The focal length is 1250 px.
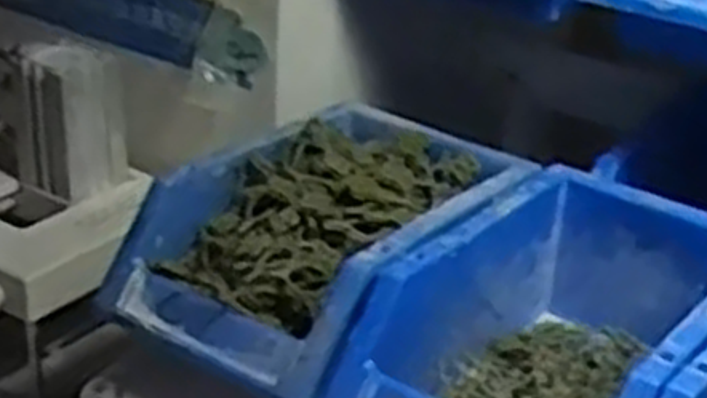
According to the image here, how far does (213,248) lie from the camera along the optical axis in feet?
1.880

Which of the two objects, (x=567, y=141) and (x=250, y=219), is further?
(x=567, y=141)

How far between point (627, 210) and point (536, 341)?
0.244 feet

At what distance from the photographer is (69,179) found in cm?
69.6

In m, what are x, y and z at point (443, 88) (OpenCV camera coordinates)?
(0.056, -0.068, 0.773)

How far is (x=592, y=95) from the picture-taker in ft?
2.704

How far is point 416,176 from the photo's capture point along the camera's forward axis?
0.596 meters

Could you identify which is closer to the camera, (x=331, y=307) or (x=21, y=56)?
(x=331, y=307)

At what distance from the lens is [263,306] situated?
0.541 meters

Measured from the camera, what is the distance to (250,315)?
0.519 metres

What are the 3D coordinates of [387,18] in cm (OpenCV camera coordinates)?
(2.0, -10.1, 70.7)

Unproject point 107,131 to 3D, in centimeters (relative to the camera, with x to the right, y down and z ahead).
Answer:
(-13.5, -3.7, 69.6)

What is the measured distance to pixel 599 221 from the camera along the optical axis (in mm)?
581

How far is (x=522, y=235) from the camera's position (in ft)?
1.842

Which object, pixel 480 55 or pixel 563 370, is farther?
pixel 480 55

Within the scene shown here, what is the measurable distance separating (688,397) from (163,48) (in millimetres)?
398

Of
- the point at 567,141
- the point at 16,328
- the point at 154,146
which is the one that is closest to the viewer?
the point at 16,328

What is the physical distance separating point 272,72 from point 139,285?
0.540 ft

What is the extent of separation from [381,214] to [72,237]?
208mm

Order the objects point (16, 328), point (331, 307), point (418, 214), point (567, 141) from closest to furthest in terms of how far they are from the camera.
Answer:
point (331, 307)
point (418, 214)
point (16, 328)
point (567, 141)

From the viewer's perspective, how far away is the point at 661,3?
53.6 cm

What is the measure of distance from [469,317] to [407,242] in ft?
0.161

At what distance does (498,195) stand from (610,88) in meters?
0.287
